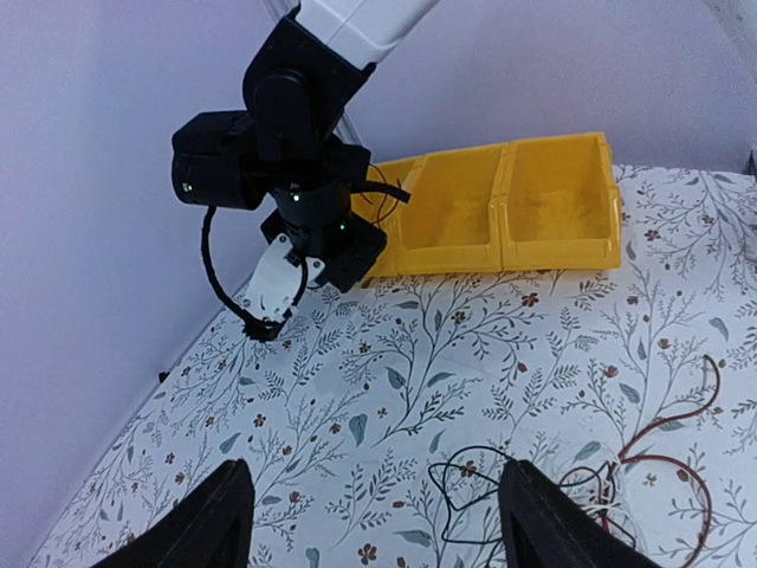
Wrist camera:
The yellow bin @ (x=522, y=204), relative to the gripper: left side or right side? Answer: Confirmed: right.
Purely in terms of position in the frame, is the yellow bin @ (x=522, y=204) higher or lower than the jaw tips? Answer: In the frame, the yellow bin @ (x=522, y=204) appears higher than the jaw tips.
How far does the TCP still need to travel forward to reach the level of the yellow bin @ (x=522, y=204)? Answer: Estimated 0.374 m.
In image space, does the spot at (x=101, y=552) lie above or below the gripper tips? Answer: In the picture, the spot at (x=101, y=552) is below the gripper tips.
